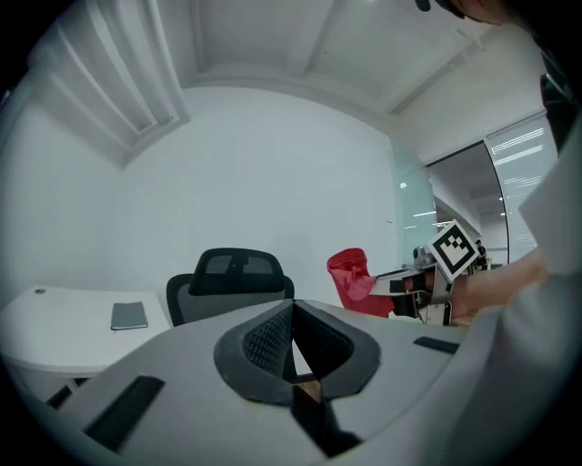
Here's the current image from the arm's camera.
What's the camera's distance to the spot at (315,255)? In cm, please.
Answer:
90.4 cm
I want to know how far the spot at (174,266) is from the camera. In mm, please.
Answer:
680 mm
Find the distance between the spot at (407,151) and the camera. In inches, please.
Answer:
54.9 in
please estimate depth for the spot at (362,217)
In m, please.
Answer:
1.031 m
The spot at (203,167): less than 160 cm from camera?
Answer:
Yep
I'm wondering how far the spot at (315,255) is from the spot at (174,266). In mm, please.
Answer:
911 mm
